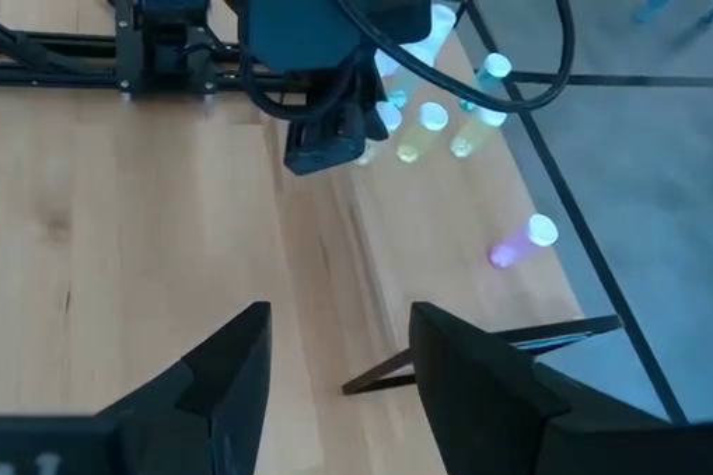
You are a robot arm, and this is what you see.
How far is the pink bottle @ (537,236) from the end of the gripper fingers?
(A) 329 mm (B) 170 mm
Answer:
(A) 329 mm
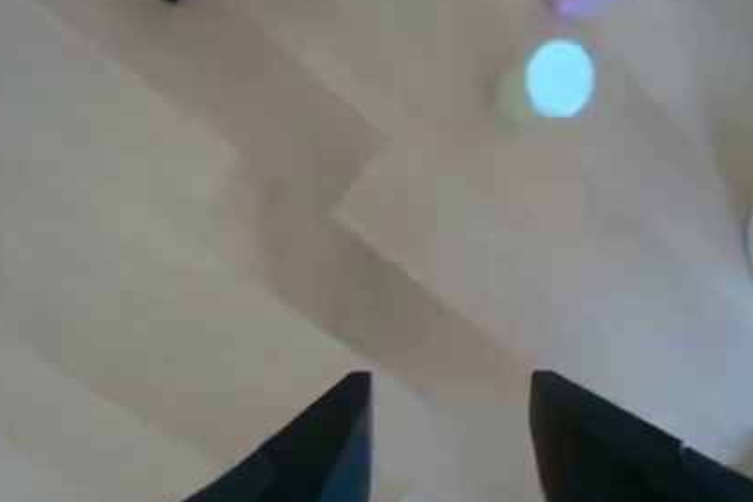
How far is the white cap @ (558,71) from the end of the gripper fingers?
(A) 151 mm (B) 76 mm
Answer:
(A) 151 mm
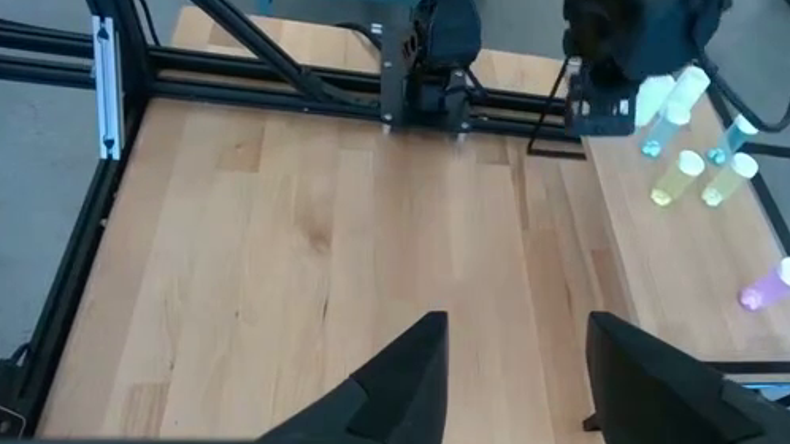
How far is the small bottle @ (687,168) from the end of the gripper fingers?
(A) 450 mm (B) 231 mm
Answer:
(A) 450 mm
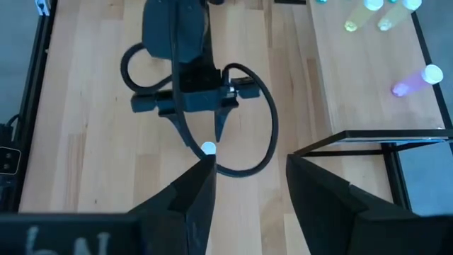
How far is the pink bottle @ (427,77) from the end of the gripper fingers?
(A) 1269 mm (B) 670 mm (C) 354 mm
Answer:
(C) 354 mm
